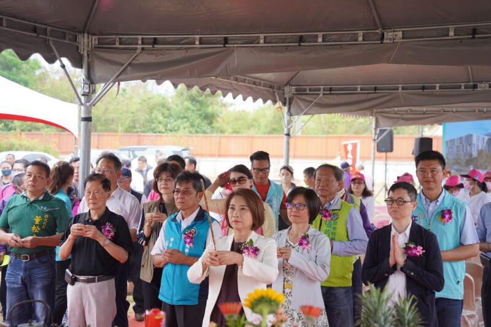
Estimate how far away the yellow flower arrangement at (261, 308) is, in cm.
157.0
